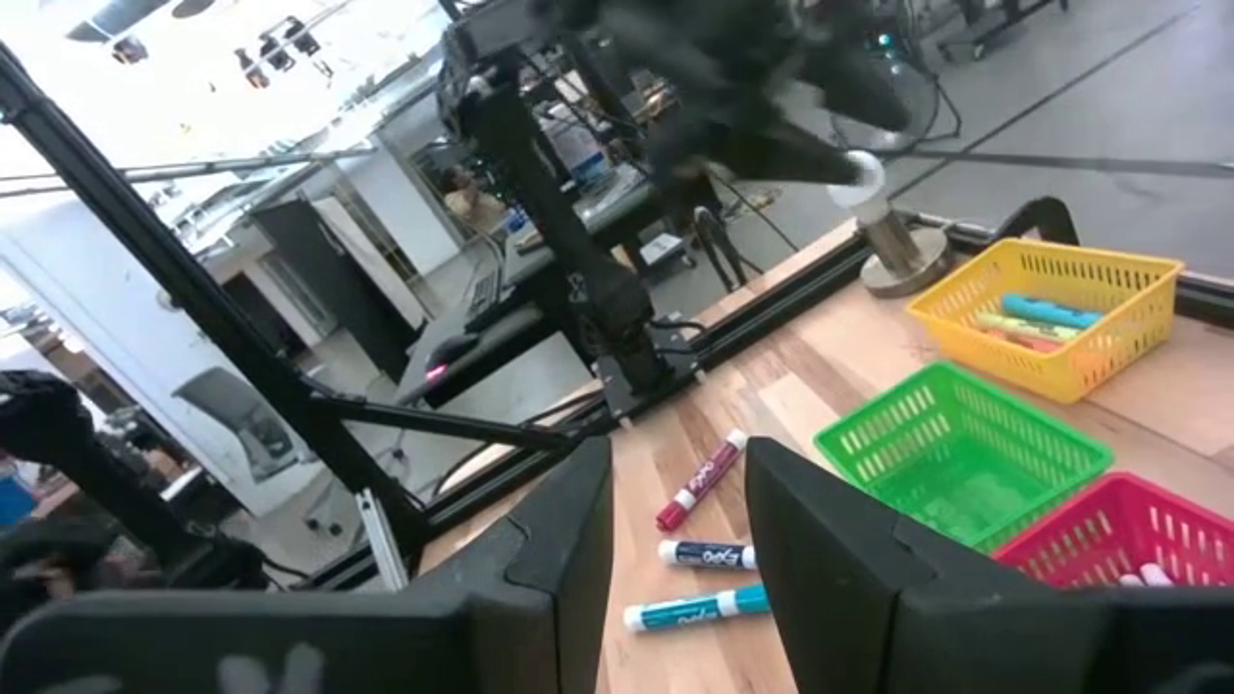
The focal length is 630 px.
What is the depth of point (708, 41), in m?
0.35
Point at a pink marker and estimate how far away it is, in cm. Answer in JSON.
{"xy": [718, 463], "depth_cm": 57.0}
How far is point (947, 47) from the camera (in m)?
3.98
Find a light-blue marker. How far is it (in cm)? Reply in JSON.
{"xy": [648, 617], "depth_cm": 45.6}
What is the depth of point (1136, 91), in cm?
255.7
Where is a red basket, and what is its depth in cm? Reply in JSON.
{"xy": [1125, 527], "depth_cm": 30.5}
